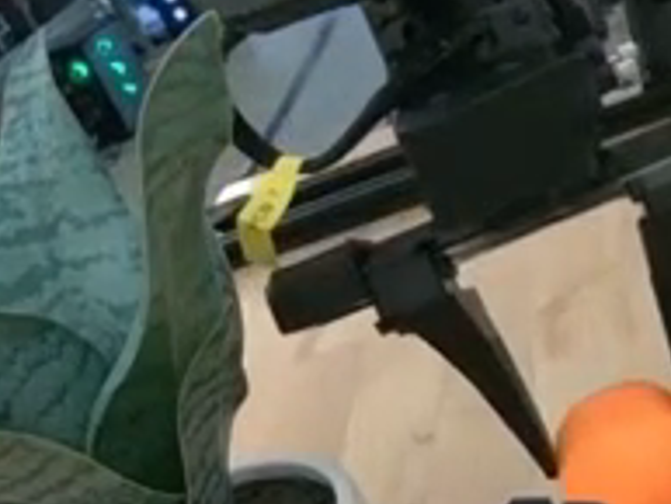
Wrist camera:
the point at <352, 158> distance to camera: 807 millimeters
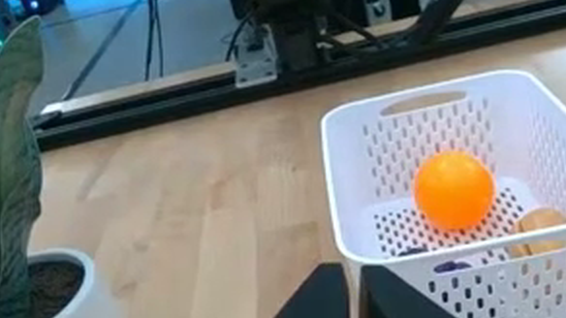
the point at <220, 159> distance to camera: 627 millimeters
